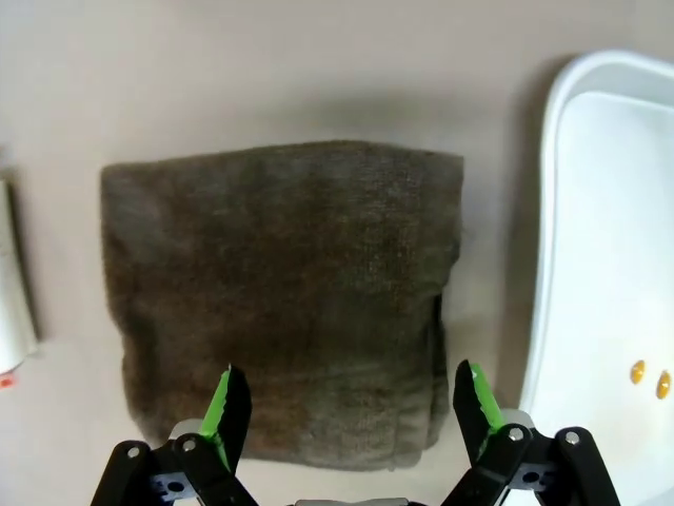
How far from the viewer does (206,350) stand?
0.571 feet

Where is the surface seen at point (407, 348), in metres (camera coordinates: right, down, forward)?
(0.030, 0.038, 0.163)

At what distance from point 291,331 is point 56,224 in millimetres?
145

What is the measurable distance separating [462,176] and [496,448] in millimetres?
102

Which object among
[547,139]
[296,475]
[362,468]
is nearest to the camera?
[547,139]

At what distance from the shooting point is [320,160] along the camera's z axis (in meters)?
0.150

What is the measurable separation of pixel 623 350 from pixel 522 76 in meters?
0.161

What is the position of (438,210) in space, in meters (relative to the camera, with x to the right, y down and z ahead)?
(0.040, -0.020, 0.148)

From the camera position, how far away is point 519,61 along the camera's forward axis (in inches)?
5.67

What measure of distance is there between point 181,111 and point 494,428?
0.175 meters

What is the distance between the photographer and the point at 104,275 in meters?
0.170

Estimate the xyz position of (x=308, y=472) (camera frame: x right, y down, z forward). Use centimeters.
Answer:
(-1.7, 12.5, 20.4)

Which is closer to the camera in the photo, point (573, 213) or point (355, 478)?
point (573, 213)

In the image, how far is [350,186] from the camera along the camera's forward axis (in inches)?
5.94

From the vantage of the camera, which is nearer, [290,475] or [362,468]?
[362,468]

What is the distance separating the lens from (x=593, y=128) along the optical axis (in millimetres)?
146

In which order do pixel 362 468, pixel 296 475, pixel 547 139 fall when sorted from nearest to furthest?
pixel 547 139, pixel 362 468, pixel 296 475

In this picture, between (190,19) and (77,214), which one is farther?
(77,214)

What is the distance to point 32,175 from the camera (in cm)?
16.6

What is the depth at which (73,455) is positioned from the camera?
22.0 centimetres

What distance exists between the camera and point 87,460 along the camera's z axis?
0.717 feet

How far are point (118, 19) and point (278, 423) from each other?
0.729ft
